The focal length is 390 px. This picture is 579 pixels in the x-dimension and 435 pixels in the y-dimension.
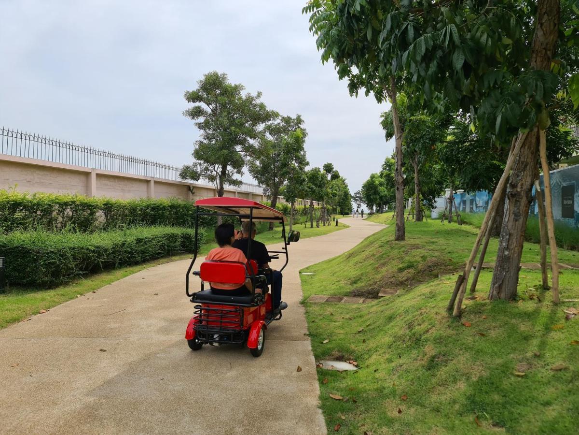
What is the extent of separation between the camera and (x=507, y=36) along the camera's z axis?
12.0ft

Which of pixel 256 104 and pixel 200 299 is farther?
pixel 256 104

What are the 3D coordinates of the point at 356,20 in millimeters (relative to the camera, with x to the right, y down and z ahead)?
(716, -2112, 4141)

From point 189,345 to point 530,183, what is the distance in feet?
14.1

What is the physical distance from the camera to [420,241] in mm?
10500

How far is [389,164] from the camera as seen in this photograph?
120ft

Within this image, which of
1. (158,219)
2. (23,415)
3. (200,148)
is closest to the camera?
(23,415)

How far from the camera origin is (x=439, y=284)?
567 centimetres

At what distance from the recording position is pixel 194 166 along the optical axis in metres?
24.3

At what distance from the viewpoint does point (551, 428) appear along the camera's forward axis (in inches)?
94.0

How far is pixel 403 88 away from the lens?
1040 centimetres

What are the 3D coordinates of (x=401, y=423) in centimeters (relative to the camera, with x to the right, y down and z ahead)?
(85, 155, 292)

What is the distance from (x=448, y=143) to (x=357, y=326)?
355 inches

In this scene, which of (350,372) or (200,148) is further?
(200,148)

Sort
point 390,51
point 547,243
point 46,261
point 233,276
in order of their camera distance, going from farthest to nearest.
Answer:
point 547,243 → point 46,261 → point 233,276 → point 390,51

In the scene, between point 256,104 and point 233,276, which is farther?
point 256,104

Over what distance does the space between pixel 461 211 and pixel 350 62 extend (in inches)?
929

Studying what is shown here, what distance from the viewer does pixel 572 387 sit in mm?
2648

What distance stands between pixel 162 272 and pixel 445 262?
7.47 metres

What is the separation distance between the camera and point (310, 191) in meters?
29.6

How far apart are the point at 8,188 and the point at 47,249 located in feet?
20.7

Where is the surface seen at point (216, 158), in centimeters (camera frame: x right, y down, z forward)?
(-434, -350, 2308)

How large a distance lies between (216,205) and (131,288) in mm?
5003
